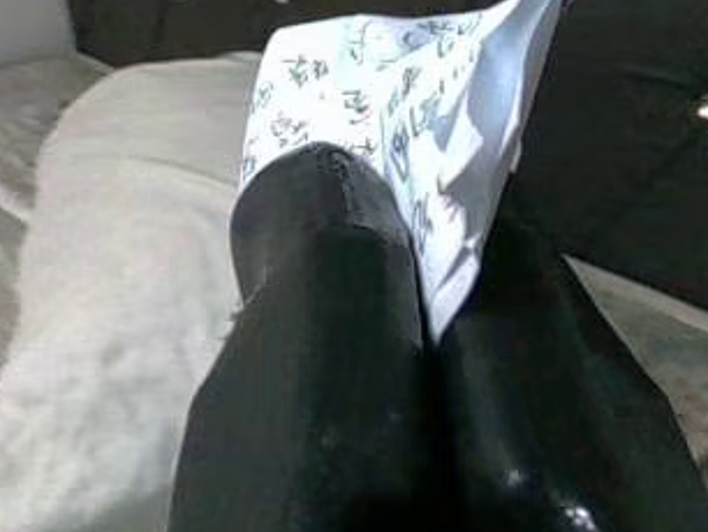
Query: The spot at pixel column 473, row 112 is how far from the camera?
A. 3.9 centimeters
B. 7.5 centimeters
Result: B
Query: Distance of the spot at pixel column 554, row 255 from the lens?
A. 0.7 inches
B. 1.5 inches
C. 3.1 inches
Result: C
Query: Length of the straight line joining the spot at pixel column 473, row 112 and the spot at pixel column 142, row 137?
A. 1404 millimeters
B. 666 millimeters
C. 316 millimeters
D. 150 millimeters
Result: B
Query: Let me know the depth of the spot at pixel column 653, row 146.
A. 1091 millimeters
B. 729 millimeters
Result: B
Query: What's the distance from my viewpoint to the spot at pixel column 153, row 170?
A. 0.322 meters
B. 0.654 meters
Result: B
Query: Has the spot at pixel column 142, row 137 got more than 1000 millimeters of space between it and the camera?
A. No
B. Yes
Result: A
